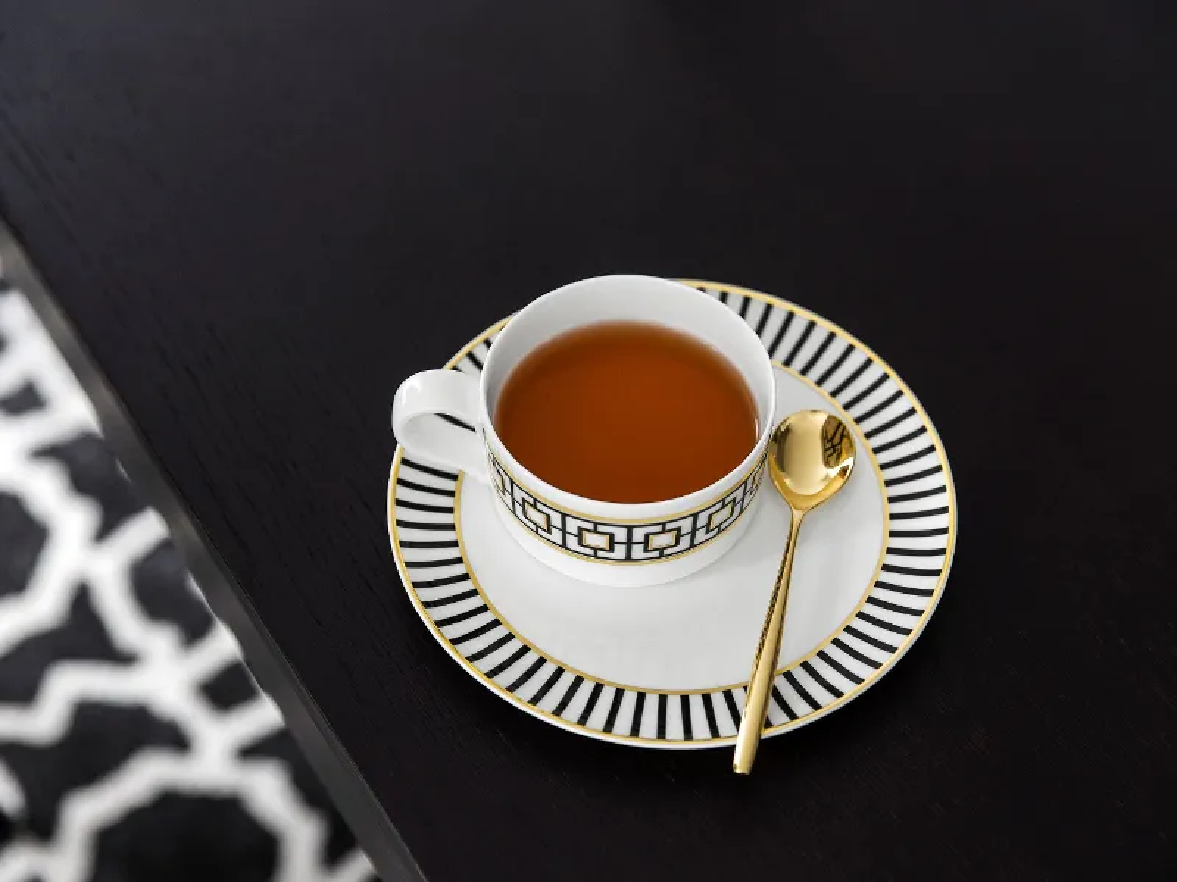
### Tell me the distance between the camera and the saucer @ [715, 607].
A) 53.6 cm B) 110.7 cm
A)

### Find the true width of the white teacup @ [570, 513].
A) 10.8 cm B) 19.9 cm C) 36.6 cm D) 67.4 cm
A)

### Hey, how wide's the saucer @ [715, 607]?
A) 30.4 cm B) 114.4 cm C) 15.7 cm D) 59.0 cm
C)

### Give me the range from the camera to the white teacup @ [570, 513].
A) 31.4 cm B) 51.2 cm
B)

